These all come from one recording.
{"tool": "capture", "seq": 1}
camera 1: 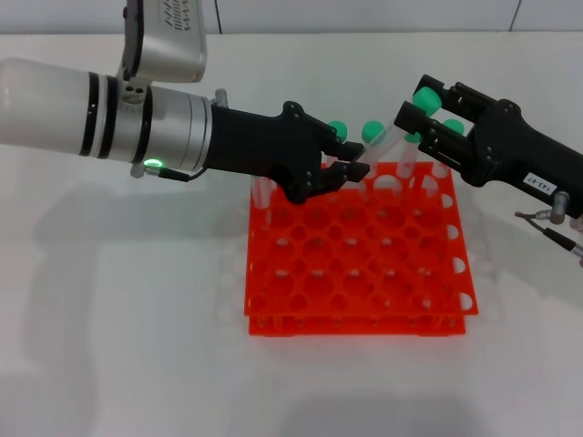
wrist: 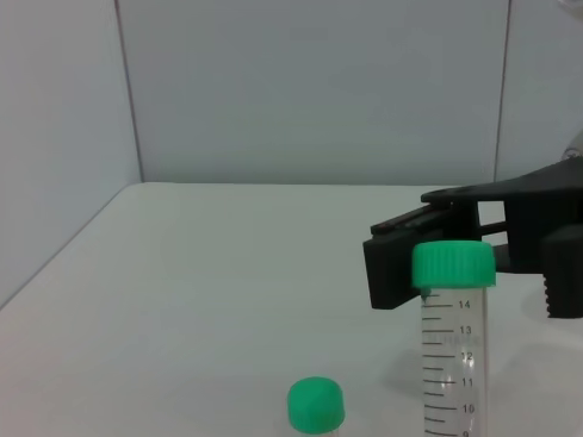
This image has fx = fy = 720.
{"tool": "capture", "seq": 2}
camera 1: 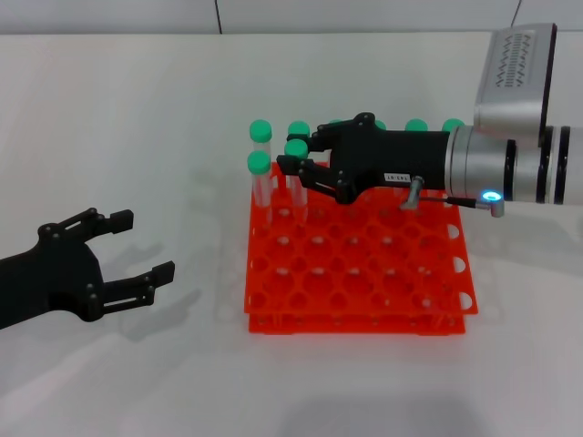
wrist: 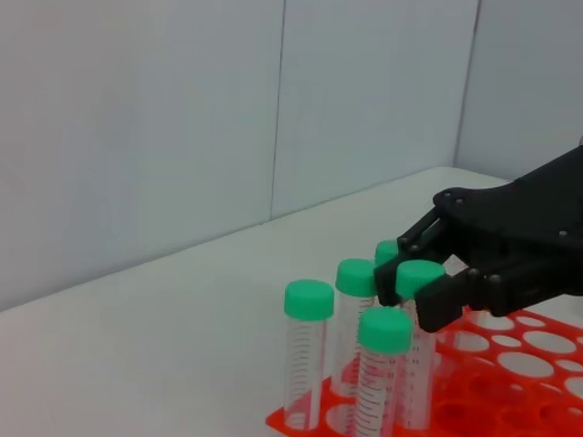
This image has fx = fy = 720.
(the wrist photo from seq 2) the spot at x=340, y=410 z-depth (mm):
342
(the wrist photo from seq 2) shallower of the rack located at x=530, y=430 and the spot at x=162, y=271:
rack located at x=530, y=430
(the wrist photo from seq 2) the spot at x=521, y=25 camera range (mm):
932
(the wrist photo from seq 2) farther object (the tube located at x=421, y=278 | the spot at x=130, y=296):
spot at x=130, y=296
